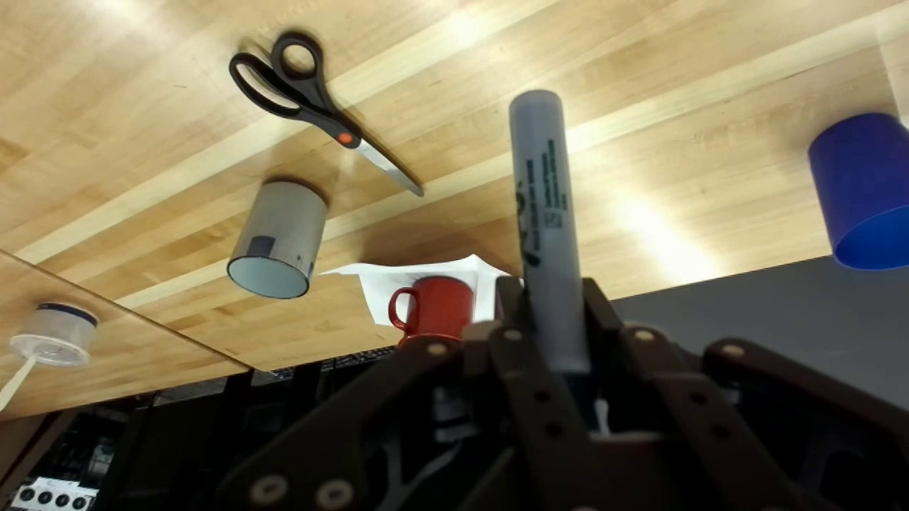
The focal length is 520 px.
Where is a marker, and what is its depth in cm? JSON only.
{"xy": [537, 121], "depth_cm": 16.4}
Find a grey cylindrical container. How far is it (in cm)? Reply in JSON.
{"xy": [273, 260], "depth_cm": 44.1}
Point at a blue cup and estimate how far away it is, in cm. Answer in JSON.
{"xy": [860, 151], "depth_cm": 37.5}
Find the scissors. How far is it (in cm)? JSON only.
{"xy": [298, 86], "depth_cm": 39.6}
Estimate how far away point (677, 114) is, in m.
0.406
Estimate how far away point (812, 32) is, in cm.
34.3
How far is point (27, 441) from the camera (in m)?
1.612
